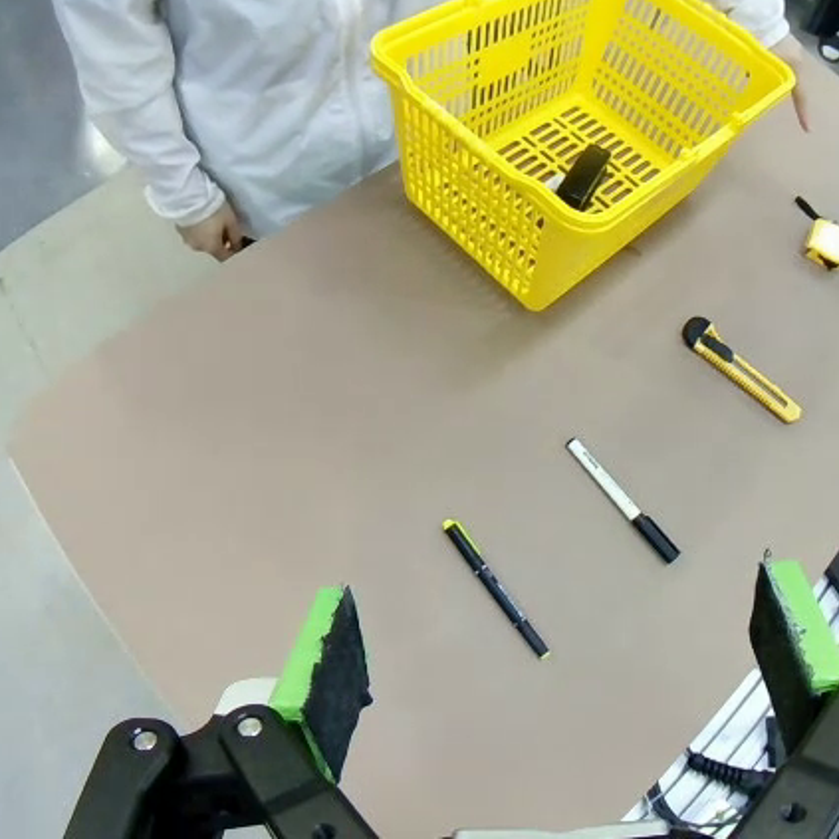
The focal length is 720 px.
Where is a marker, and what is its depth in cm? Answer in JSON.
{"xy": [635, 516], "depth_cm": 59.4}
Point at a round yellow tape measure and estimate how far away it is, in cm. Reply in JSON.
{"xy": [830, 244], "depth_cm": 76.5}
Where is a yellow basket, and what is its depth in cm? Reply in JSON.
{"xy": [596, 54], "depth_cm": 77.0}
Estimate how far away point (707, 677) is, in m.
0.547
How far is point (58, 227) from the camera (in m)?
1.643
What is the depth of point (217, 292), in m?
0.628
